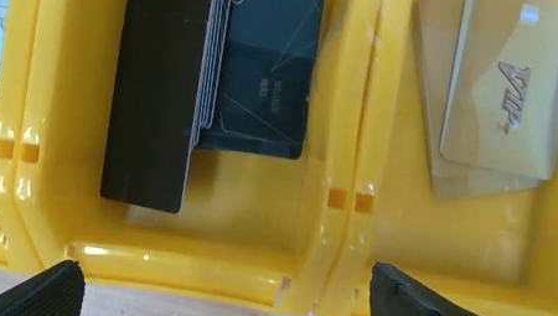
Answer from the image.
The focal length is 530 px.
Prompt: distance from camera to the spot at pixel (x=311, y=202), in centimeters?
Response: 22.2 centimeters

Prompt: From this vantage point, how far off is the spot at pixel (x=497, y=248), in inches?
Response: 10.7 inches

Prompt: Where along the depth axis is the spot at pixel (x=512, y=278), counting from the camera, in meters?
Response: 0.272 meters

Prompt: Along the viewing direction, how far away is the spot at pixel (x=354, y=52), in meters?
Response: 0.196 meters

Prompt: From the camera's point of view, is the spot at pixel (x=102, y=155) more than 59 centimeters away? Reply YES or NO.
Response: NO

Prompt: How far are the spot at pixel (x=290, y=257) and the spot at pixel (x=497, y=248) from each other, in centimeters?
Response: 10.7 centimeters

